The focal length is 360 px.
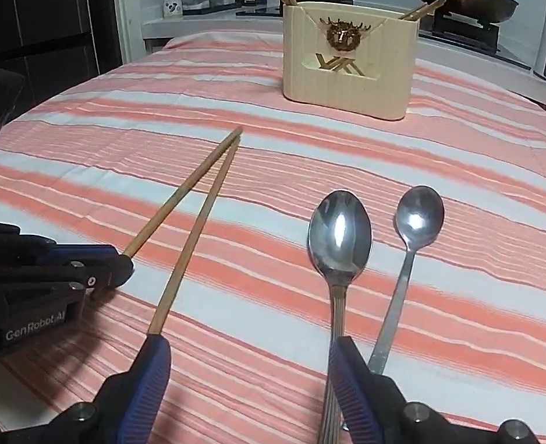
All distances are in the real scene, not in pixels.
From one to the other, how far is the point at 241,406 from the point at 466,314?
0.451 feet

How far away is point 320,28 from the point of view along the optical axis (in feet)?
1.21

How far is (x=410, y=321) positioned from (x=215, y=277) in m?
0.12

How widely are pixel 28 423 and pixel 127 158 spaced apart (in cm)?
25.6

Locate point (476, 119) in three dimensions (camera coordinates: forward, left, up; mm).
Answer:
(430, -286, 146)

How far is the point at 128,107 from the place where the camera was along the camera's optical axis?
1.423 feet

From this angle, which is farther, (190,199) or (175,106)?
(175,106)

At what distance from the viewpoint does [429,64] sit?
0.62 metres

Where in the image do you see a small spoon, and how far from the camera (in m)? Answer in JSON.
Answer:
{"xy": [412, 227], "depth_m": 0.230}

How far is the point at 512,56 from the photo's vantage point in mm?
695

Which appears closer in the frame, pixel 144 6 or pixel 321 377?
pixel 321 377

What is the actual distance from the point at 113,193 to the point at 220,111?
7.18 inches

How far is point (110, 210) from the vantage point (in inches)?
10.07

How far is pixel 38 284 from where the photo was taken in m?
0.12

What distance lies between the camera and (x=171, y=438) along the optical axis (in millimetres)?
128

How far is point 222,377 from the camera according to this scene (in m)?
0.15

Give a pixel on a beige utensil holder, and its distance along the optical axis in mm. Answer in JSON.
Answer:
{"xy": [351, 58], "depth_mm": 376}

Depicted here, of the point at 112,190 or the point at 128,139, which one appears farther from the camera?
the point at 128,139

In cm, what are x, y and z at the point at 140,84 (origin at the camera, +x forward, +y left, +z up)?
(51.5, 20.7, 22.3)
